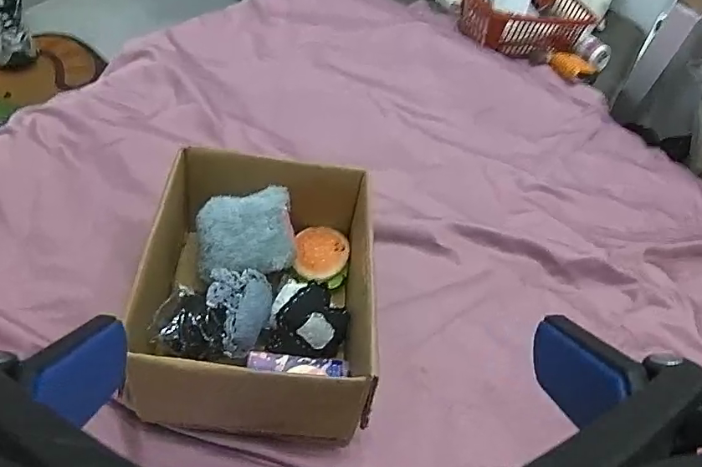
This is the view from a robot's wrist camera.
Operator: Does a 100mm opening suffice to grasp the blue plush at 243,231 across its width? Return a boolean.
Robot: True
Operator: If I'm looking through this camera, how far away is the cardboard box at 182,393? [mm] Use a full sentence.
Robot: From the viewpoint of this photo, the cardboard box at 182,393 is 353mm away.
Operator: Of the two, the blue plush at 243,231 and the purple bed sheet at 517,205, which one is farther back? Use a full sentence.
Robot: Seen from the camera, of the blue plush at 243,231 and the purple bed sheet at 517,205 the further one is the purple bed sheet.
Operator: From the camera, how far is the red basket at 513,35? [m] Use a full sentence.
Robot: The red basket at 513,35 sits 0.85m from the camera.
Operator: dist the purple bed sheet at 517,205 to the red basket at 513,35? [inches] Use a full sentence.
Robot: The segment joining the purple bed sheet at 517,205 and the red basket at 513,35 has a length of 13in.
